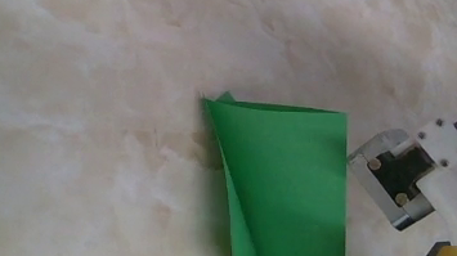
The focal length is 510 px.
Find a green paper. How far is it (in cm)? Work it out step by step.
Pixel: (285, 152)
Endpoints: (232, 241), (344, 241)
Size in pixels = 344 - 232 = 112 px
Real size ≈ 5.7 cm
Distance from the camera = focal length × real size / size in pixels = 510 × 5.7 / 112 = 26.0 cm
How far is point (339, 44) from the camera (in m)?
0.410
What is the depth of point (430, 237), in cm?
40.3
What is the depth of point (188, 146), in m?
0.273
